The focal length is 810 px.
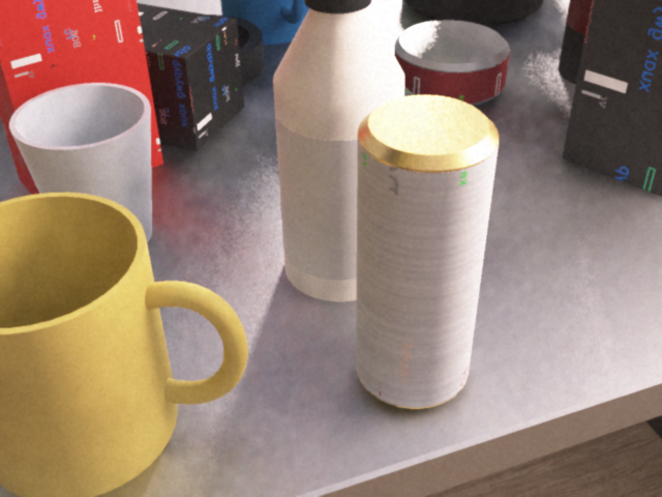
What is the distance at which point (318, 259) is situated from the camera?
0.41 m

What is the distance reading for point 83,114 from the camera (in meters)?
0.46

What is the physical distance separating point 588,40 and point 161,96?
0.884 ft

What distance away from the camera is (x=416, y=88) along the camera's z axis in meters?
0.59

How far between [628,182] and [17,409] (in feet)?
1.25

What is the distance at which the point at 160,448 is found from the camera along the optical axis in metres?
0.35

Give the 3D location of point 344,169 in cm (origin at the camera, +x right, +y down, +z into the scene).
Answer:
(0.6, -3.7, 37.6)

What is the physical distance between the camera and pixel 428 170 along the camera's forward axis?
28.6cm

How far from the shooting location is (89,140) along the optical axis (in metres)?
0.47

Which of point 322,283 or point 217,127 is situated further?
point 217,127

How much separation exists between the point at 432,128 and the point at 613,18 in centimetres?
22.4

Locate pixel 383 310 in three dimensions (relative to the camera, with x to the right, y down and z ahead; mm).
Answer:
(21, 25, 334)

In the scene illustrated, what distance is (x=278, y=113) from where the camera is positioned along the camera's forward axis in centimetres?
37.9

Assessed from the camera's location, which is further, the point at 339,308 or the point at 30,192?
the point at 30,192

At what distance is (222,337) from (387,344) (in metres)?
0.07

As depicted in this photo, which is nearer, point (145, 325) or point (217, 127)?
point (145, 325)

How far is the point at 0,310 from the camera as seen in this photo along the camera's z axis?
0.36m
